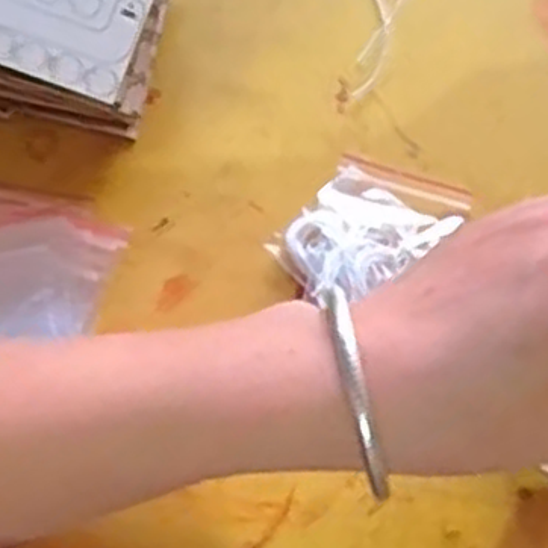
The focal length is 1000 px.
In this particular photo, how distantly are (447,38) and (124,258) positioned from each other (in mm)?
180

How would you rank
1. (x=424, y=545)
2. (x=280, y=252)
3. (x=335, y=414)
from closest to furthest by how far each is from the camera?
(x=335, y=414) → (x=424, y=545) → (x=280, y=252)

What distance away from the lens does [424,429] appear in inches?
11.54

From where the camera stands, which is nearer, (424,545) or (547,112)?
(424,545)

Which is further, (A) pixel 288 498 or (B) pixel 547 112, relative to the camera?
(B) pixel 547 112

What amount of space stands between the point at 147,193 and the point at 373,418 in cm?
18.6

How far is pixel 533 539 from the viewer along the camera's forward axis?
0.37 meters

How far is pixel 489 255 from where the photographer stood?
0.30 m

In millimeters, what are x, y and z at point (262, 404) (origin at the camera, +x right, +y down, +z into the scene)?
(-3, 38, 293)

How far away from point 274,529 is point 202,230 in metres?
0.13

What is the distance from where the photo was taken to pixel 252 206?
43.4cm

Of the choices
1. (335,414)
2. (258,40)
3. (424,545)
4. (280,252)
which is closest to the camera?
(335,414)

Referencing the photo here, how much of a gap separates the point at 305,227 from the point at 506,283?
0.469 ft

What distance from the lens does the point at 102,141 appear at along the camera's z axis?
452mm

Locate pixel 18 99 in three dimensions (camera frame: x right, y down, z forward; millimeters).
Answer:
(-108, -74, 428)

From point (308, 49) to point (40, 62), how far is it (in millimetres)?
124

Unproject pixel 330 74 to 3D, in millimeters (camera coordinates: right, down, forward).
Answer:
(26, -91, 454)

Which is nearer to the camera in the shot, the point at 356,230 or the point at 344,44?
the point at 356,230

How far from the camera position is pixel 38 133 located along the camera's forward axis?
1.507 ft

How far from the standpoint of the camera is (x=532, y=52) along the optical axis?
456 millimetres

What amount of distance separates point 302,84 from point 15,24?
0.417 ft

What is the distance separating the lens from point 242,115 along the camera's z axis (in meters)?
0.45

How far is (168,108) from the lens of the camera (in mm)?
454
